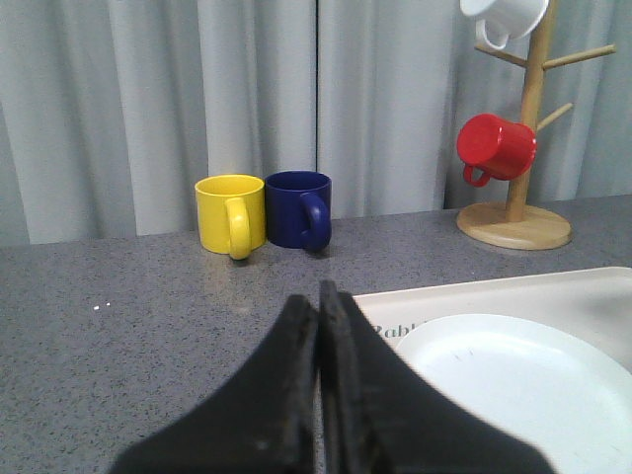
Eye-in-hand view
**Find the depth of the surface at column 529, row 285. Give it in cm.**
52.9 cm.

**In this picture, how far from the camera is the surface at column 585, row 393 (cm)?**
37.5 cm.

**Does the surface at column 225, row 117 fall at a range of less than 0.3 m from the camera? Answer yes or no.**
No.

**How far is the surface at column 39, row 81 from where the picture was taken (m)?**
0.599 m.

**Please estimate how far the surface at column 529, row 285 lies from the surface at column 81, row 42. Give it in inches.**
24.1 in.

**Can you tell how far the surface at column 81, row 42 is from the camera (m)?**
0.620 m.

